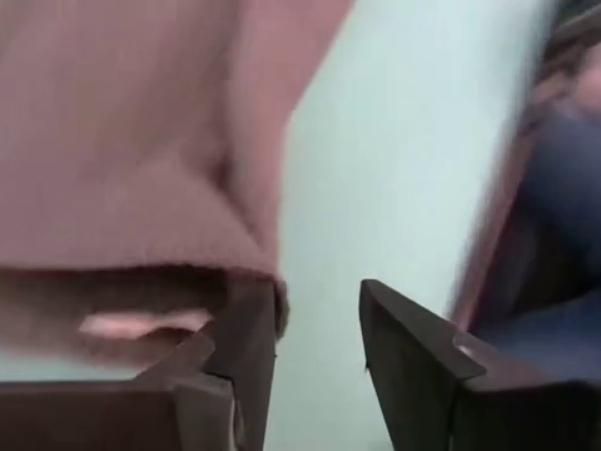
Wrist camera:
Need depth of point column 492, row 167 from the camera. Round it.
That's 34 centimetres.
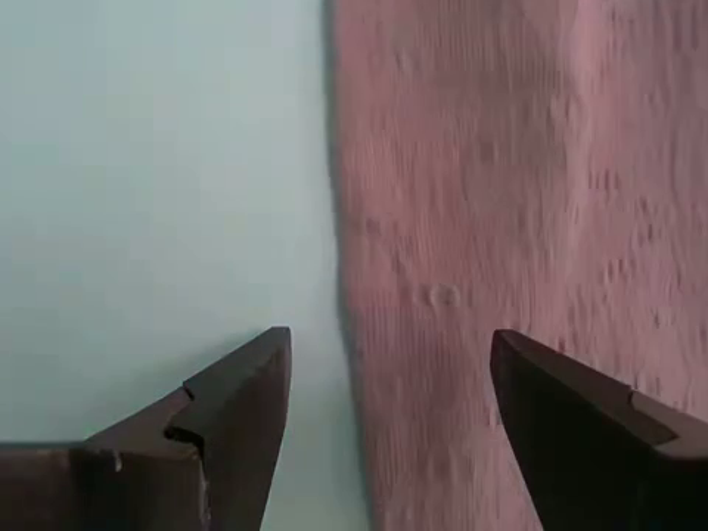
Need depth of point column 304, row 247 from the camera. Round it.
That's 13 centimetres.
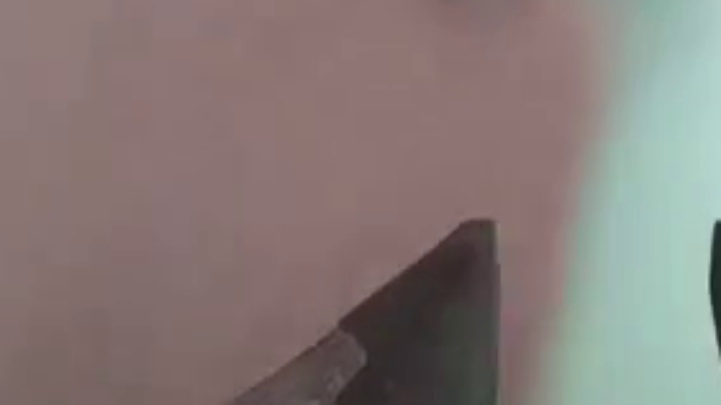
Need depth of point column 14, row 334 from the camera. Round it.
That's 16 centimetres.
